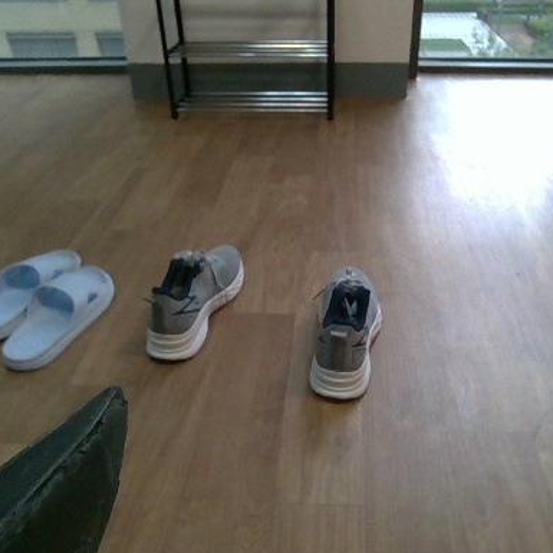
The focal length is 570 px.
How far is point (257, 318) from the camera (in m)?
0.926
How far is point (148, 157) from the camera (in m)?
1.501
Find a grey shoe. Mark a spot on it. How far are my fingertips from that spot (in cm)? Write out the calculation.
Where the fingertips would meet: pixel (362, 408), depth ~ 10.0 cm
Grey shoe: pixel (204, 280), depth ~ 88.5 cm
Ahead = object depth - fingertip depth = 88.5 - 10.0 = 78.5 cm
Right of the fingertips ~ -18.2 cm
Down from the fingertips ~ -2.1 cm
Distance = sqrt(ahead**2 + right**2 + down**2) = sqrt(78.5**2 + (-18.2)**2 + (-2.1)**2) = 80.6 cm
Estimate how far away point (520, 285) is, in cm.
99.6
